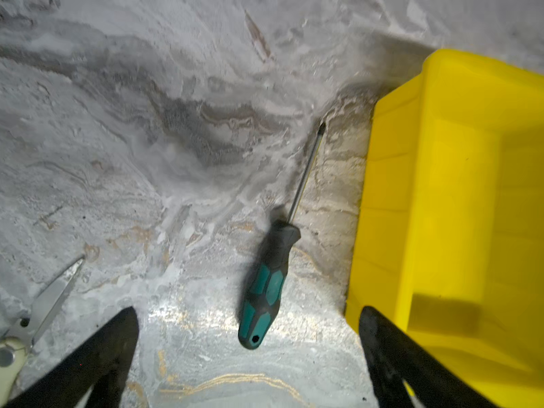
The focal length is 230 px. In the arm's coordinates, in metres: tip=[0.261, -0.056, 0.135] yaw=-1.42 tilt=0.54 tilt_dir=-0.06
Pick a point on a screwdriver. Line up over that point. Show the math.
Screwdriver: pixel (261, 305)
Going straight down, the gripper lands at: (233, 262)
Gap right in the picture: about 0.021 m
Gap up in the picture: about -0.027 m
Picture right, in the arm's axes = (cos(yaw), sin(yaw)) = (cos(-1.42), sin(-1.42)) = (0.150, -0.989)
Picture up, in the arm's axes = (-sin(yaw), cos(yaw)) = (0.989, 0.150)
Move = gap right * picture right + gap up * picture up = 0.021 * (0.150, -0.989) + (-0.027) * (0.989, 0.150) = (-0.024, -0.025) m
New position = tip + move = (0.261, -0.056) + (-0.024, -0.025) = (0.237, -0.081) m
Length of the move = sqrt((-0.024)^2 + (-0.025)^2) = 0.035 m
Lined up to begin with (within 0.02 m)? 0.035 >= 0.02, so no
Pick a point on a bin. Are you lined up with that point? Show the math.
Bin: pixel (467, 265)
Going straight down, the gripper lands at: (233, 262)
Gap right in the picture: about 0.255 m
Gap up in the picture: about -0.009 m
Picture right, in the arm's axes = (cos(yaw), sin(yaw)) = (cos(-1.42), sin(-1.42)) = (0.150, -0.989)
Picture up, in the arm's axes = (-sin(yaw), cos(yaw)) = (0.989, 0.150)
Move = gap right * picture right + gap up * picture up = 0.255 * (0.150, -0.989) + (-0.009) * (0.989, 0.150) = (0.029, -0.254) m
New position = tip + move = (0.261, -0.056) + (0.029, -0.254) = (0.290, -0.310) m
Length of the move = sqrt(0.029^2 + (-0.254)^2) = 0.256 m
Lined up (within 0.02 m)? 0.256 >= 0.02, so no
